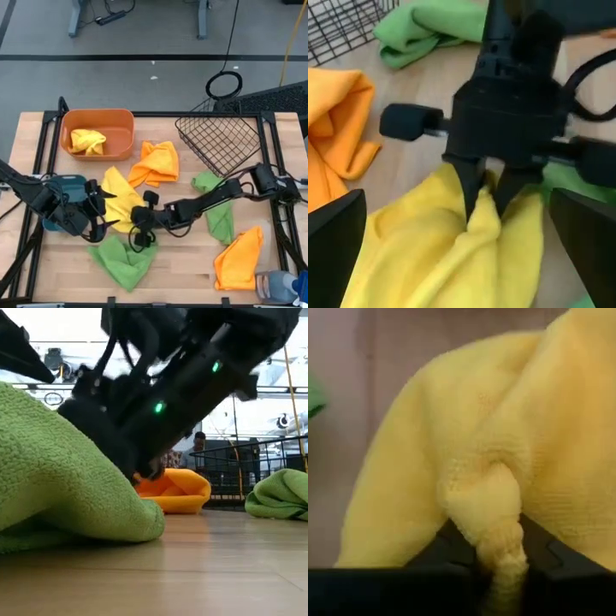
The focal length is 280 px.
Left or right of the gripper: the yellow towel at pixel (411, 248)? Answer: Left, no doubt.
What's the vertical misalignment between the gripper heading and the yellow towel at pixel (411, 248), seen in the wrist cam? No need to be exact. Answer: Offset is 9 cm down.
